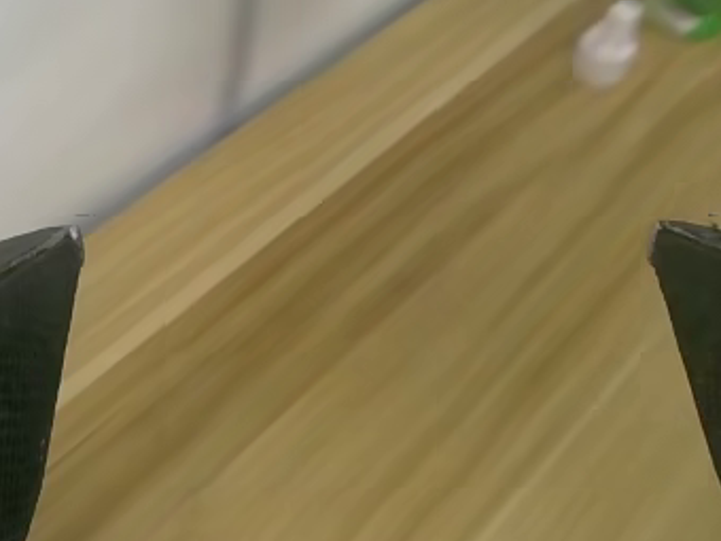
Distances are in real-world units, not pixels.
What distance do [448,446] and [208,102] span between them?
169 millimetres

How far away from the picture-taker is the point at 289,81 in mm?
400

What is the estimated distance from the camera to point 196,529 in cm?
29.9

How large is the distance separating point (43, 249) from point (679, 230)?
0.245 feet

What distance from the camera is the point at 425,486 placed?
31.6cm

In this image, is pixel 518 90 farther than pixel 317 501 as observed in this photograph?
Yes

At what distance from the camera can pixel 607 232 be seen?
1.254 feet

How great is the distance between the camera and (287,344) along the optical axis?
33.6 cm

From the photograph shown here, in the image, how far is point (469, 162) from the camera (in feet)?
1.287

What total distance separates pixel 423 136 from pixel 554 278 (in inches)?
3.52

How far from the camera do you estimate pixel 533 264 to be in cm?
36.9

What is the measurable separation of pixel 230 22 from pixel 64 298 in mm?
250

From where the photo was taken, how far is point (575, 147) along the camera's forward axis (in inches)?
15.90

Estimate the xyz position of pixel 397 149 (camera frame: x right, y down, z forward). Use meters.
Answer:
(0.016, -0.056, 0.391)

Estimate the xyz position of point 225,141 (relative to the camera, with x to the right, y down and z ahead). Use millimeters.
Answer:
(-62, -59, 377)

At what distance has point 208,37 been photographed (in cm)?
31.9

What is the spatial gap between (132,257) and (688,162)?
26.1 cm

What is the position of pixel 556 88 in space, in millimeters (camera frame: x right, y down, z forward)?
(97, -91, 421)

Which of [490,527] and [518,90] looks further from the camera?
[518,90]

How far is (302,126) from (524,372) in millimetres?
148
